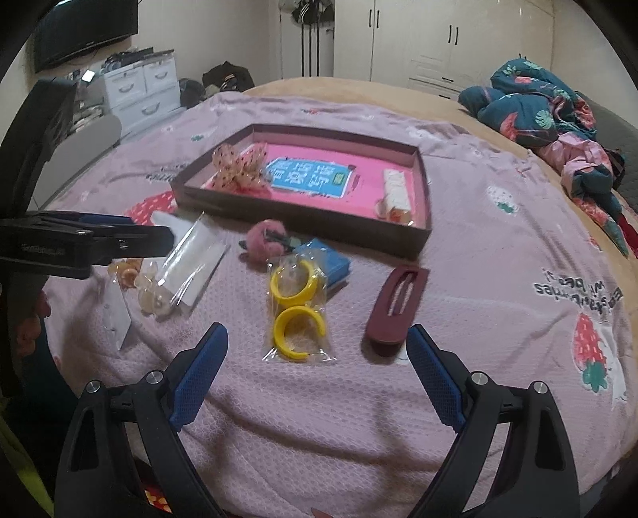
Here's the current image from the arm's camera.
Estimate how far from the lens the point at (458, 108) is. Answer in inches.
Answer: 39.3
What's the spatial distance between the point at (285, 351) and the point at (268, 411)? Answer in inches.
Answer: 1.7
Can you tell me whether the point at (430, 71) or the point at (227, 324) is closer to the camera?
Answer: point at (227, 324)
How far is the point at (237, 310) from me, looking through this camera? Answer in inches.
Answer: 7.2
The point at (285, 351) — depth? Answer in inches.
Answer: 6.3
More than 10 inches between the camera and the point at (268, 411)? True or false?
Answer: false
